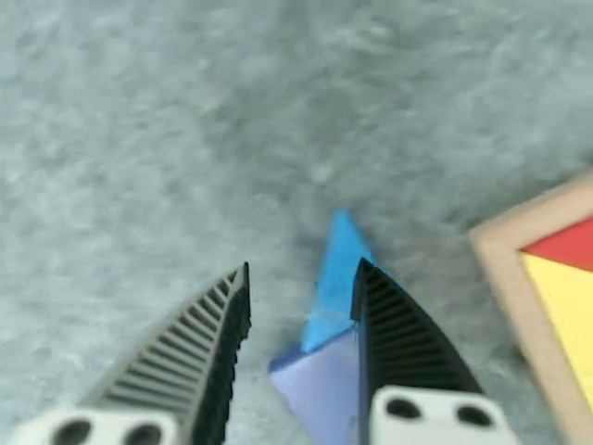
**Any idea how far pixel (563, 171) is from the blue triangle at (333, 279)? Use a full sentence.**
Between pixel (563, 171) and the blue triangle at (333, 279), the distance is 8.0 centimeters.

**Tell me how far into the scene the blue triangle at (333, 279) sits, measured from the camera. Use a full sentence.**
From where the picture was taken, the blue triangle at (333, 279) is about 14.2 centimeters away.

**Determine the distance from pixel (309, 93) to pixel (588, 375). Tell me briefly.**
The 3D distance between pixel (309, 93) and pixel (588, 375) comes to 13.0 centimeters.

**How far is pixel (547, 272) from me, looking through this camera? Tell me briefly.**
The picture puts pixel (547, 272) at a depth of 13.1 centimeters.

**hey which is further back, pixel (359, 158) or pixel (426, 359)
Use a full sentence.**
Of pixel (359, 158) and pixel (426, 359), the one with the larger depth is pixel (359, 158).

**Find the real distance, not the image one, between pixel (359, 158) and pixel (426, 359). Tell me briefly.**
distance from pixel (359, 158) to pixel (426, 359) is roughly 6.9 centimeters

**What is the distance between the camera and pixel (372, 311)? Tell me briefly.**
The picture puts pixel (372, 311) at a depth of 10.6 centimeters.

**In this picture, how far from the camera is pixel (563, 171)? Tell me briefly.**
Along the camera's viewing axis, pixel (563, 171) is 13.1 centimeters out.

